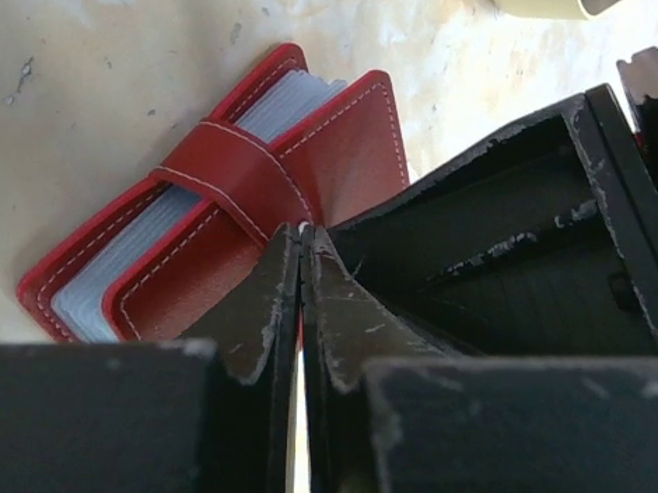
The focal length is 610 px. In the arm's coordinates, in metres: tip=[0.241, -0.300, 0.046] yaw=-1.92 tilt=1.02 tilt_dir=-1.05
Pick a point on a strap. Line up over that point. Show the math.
Strap: pixel (221, 164)
Going straight down, the gripper lands at: (299, 239)
Error right in the picture ~ -0.012 m
Error up in the picture ~ 0.019 m
Picture right, in the arm's axes = (cos(yaw), sin(yaw)) = (cos(-1.92), sin(-1.92)) = (-0.342, -0.940)
Picture up, in the arm's axes = (-sin(yaw), cos(yaw)) = (0.940, -0.342)
Move = error right * picture right + error up * picture up = -0.012 * (-0.342, -0.940) + 0.019 * (0.940, -0.342) = (0.022, 0.005) m
Target = tip + move = (0.241, -0.300) + (0.022, 0.005) = (0.263, -0.295) m
Length of the move = sqrt(0.022**2 + 0.005**2) = 0.023 m
Lined up before moving (within 0.02 m)? 0.023 >= 0.02, so no
